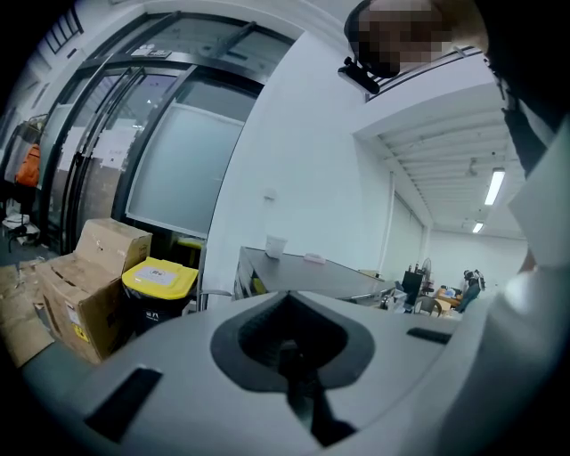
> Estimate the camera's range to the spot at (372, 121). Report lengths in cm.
110.5 cm
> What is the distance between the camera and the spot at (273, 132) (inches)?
39.2 in
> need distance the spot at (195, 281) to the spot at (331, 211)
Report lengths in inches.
51.0 in
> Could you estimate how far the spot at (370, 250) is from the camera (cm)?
168.7 cm
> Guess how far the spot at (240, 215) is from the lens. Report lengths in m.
0.954 m
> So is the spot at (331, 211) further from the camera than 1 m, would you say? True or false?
true
